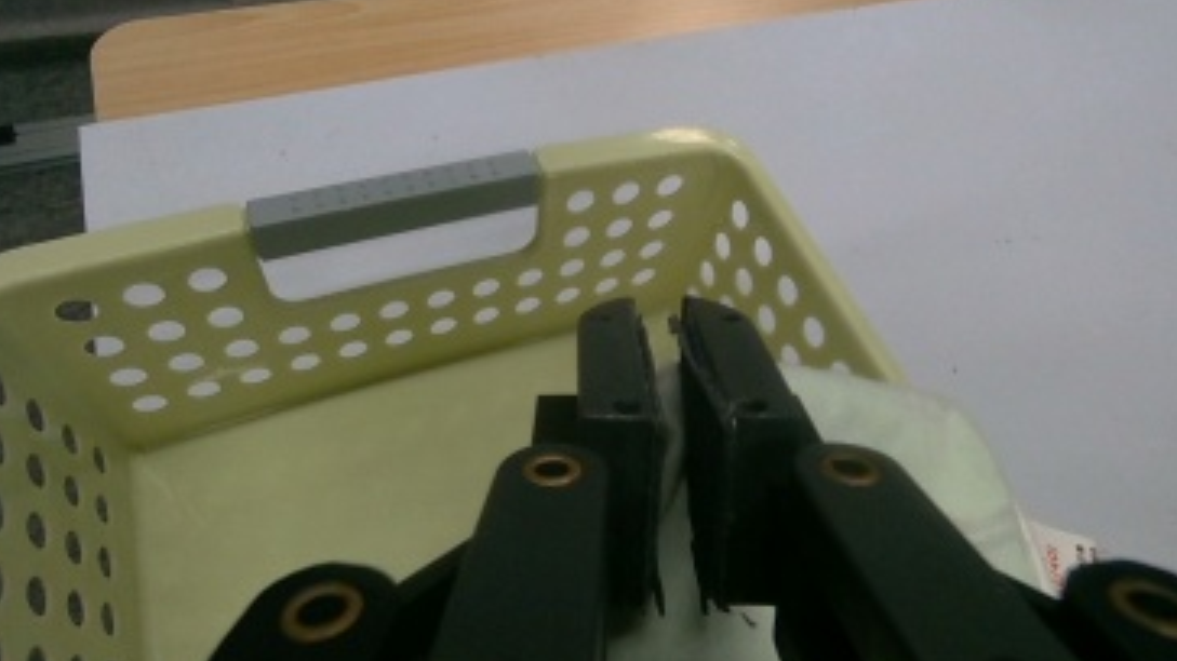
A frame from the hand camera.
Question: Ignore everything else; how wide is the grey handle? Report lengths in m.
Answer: roughly 0.015 m

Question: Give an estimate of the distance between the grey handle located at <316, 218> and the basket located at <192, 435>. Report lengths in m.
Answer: roughly 0.095 m

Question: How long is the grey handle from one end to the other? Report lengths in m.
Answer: roughly 0.078 m

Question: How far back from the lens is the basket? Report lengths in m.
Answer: roughly 0.224 m

